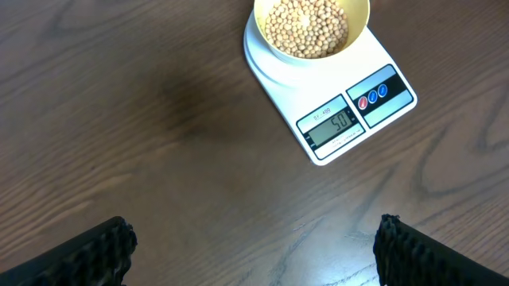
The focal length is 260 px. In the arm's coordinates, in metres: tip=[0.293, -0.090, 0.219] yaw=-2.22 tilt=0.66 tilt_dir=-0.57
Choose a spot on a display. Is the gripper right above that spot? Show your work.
Display: at (335, 125)
Where the gripper would land: (266, 208)
Offset right in the picture ≈ 0.083 m
Offset up in the picture ≈ 0.098 m
Picture right, in the arm's axes = (cos(yaw), sin(yaw)) = (cos(-2.22), sin(-2.22)) = (-0.605, -0.797)
Picture up, in the arm's axes = (-sin(yaw), cos(yaw)) = (0.797, -0.605)
Move = offset right × picture right + offset up × picture up = 0.083 × (-0.605, -0.797) + 0.098 × (0.797, -0.605) = (0.028, -0.125) m
Goal = tip + move = (0.293, -0.090) + (0.028, -0.125) = (0.321, -0.215) m
Length of the move = √(0.028² + (-0.125)²) = 0.128 m
Lined up (within 0.02 m)? 0.128 ≥ 0.02, so no
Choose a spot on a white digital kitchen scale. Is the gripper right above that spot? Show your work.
White digital kitchen scale: at (338, 100)
Where the gripper would land: (266, 208)
Offset right in the picture ≈ 0.088 m
Offset up in the picture ≈ 0.129 m
Picture right, in the arm's axes = (cos(yaw), sin(yaw)) = (cos(-2.22), sin(-2.22)) = (-0.605, -0.797)
Picture up, in the arm's axes = (-sin(yaw), cos(yaw)) = (0.797, -0.605)
Move = offset right × picture right + offset up × picture up = 0.088 × (-0.605, -0.797) + 0.129 × (0.797, -0.605) = (0.050, -0.148) m
Goal = tip + move = (0.293, -0.090) + (0.050, -0.148) = (0.343, -0.238) m
Length of the move = √(0.050² + (-0.148)²) = 0.156 m
Lined up (within 0.02 m)? 0.156 ≥ 0.02, so no
